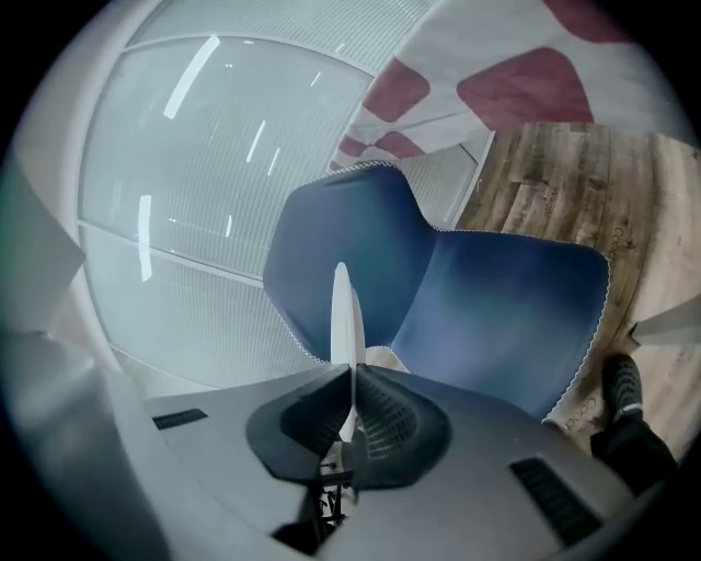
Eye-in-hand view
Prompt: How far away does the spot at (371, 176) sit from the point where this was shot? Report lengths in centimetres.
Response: 32.3 centimetres

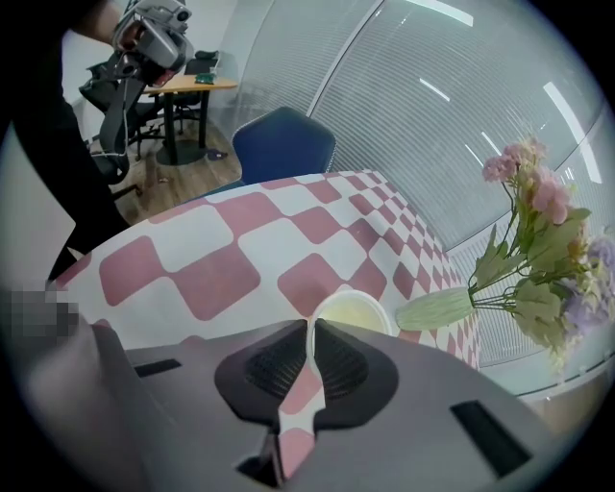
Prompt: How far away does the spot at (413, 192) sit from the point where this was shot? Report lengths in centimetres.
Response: 61.5 centimetres

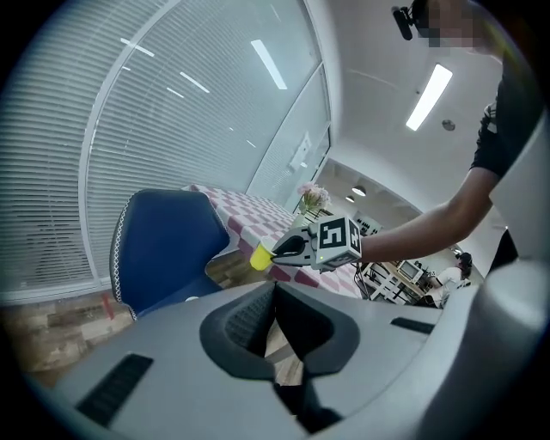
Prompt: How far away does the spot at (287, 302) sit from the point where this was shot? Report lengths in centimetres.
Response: 8.6 centimetres

